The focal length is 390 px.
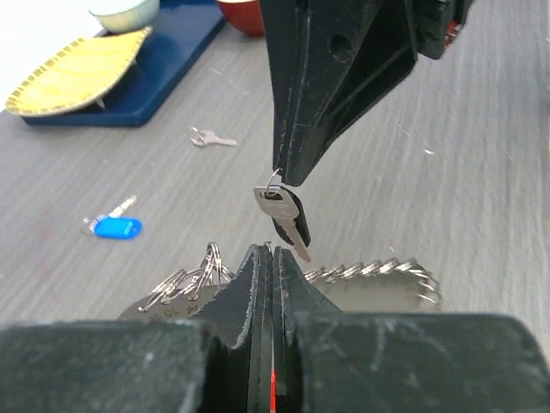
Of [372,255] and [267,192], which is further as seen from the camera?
[372,255]

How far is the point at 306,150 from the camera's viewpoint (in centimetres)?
17.2

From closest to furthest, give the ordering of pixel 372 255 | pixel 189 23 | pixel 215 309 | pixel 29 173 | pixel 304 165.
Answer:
pixel 215 309 < pixel 304 165 < pixel 372 255 < pixel 29 173 < pixel 189 23

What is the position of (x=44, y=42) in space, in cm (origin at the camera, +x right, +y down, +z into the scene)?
(-39.0, -27.7, 66.4)

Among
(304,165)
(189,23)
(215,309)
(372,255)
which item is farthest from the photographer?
(189,23)

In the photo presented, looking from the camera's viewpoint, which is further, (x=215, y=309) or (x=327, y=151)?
(x=327, y=151)

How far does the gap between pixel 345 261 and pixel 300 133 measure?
0.154m

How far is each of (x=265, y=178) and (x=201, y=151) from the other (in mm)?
89

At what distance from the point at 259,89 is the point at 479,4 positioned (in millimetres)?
311

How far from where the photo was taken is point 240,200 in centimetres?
35.8

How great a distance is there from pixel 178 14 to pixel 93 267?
0.509 meters

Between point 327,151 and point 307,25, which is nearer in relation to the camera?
point 307,25

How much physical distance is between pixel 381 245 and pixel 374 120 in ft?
0.499

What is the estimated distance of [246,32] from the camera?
0.558 m

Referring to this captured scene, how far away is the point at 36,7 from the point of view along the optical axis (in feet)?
2.114

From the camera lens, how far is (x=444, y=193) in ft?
1.034

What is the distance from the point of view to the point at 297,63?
5.60 inches

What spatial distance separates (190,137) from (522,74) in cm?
35.4

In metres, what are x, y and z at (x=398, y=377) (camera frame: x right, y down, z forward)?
(0.010, 0.014, 0.031)

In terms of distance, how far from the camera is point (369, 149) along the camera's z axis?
14.44 inches

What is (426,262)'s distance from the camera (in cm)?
27.8

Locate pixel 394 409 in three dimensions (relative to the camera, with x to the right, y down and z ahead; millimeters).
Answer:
(9, 15, 30)

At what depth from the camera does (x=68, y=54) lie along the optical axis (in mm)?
599
